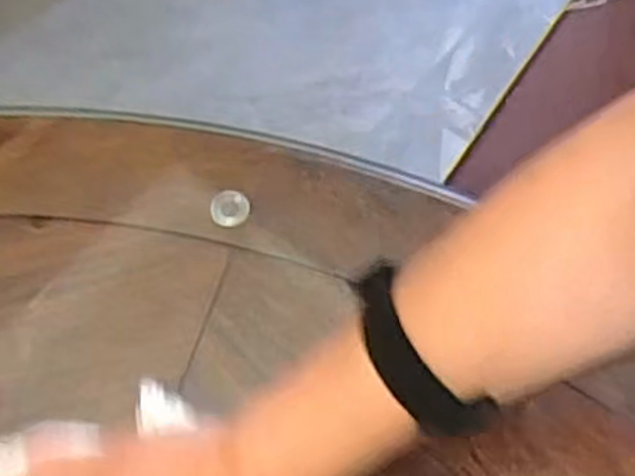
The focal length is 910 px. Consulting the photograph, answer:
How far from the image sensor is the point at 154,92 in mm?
1517

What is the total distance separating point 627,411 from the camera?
48.0 centimetres

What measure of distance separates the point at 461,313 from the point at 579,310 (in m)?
0.045

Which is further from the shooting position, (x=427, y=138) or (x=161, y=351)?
(x=427, y=138)

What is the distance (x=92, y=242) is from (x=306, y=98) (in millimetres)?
936

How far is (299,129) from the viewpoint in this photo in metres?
1.468

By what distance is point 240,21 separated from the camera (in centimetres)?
153.2

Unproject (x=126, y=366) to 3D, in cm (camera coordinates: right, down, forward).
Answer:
(-10.9, 7.3, 51.7)

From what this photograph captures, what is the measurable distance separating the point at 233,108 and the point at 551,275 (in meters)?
1.200

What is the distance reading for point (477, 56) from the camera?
149.3cm

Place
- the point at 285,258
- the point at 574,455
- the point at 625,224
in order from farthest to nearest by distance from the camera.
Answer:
the point at 285,258 → the point at 574,455 → the point at 625,224

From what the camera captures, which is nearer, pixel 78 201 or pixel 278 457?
pixel 278 457

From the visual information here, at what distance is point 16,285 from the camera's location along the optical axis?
55.4 cm

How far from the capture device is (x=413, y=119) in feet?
4.680

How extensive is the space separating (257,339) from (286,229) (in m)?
0.073

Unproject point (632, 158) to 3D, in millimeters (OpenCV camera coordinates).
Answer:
(109, -27, 314)

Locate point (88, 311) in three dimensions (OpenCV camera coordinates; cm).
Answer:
(-13.6, 4.4, 54.2)

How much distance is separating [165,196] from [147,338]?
0.306 ft

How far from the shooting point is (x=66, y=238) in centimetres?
56.5

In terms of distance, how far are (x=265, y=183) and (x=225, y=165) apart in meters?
0.029

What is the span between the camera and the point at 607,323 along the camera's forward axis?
346 mm

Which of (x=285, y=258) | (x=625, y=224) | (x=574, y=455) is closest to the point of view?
(x=625, y=224)

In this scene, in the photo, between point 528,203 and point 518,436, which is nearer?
point 528,203
